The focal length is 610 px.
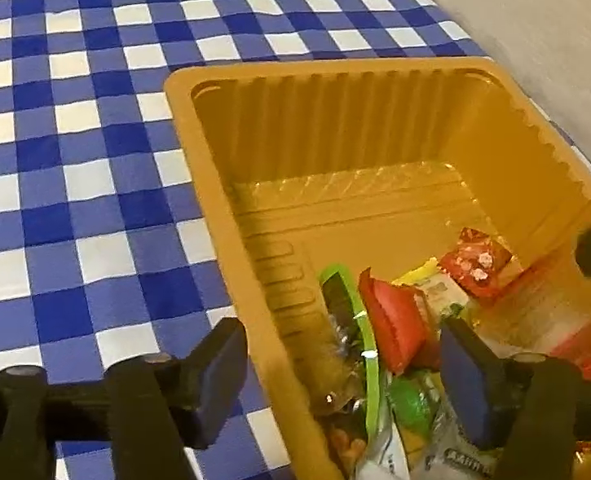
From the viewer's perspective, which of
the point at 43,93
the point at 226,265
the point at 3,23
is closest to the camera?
the point at 226,265

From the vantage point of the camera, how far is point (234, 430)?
0.255 metres

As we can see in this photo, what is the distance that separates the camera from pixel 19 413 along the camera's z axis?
0.267 ft

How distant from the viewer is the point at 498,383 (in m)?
0.097

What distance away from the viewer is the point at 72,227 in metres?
0.306

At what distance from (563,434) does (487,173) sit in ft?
1.011

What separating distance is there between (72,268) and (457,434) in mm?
197

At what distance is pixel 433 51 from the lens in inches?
18.81

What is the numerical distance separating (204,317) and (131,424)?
20.9cm

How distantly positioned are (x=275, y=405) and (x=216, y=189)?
9.7cm

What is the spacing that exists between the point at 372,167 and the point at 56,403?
30.4 centimetres

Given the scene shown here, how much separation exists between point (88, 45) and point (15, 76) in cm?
6.0

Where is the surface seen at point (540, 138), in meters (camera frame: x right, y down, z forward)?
(0.142, -0.058, 0.328)

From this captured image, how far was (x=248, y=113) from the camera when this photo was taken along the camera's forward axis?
0.318m

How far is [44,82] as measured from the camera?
37.0cm

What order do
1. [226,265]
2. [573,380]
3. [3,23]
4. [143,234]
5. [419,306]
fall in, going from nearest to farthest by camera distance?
[573,380] → [226,265] → [419,306] → [143,234] → [3,23]

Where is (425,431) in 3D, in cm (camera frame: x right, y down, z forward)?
(5.4, 8.2, 24.7)

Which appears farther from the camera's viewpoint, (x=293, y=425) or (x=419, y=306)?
(x=419, y=306)

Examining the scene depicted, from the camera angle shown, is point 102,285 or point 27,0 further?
point 27,0

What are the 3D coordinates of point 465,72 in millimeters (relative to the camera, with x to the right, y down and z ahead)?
(105, -103, 357)

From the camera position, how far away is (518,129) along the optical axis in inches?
13.43

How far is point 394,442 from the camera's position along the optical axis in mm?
238
